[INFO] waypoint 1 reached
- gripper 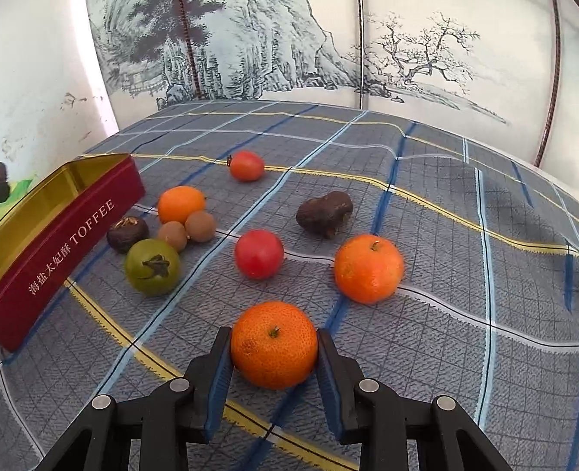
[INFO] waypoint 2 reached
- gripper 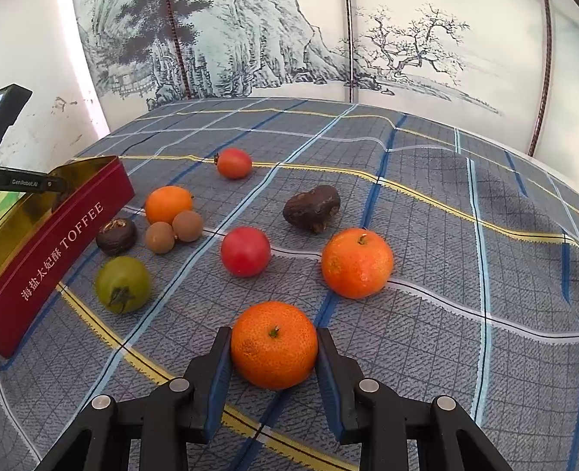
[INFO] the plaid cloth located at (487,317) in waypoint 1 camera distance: 13.6 centimeters.
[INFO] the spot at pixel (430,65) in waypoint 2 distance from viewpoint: 46.2 centimeters.
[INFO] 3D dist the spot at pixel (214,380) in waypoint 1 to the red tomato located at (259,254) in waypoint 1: 8.8 centimeters.
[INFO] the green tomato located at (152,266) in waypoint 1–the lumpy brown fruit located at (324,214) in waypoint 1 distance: 11.6 centimeters.
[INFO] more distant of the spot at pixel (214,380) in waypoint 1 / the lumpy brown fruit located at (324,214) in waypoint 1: The lumpy brown fruit located at (324,214) in waypoint 1.
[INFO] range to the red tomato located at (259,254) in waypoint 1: 15.5 centimeters.
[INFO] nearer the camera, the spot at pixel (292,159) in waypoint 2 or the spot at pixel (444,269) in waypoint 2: The spot at pixel (444,269) in waypoint 2.
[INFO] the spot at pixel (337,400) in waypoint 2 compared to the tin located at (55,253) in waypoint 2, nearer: The spot at pixel (337,400) in waypoint 2.
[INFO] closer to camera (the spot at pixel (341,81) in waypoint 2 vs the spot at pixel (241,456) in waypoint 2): The spot at pixel (241,456) in waypoint 2.
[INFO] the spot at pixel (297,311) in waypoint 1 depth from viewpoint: 11.3 centimeters.
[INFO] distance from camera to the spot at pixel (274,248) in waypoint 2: 18.7 centimeters.
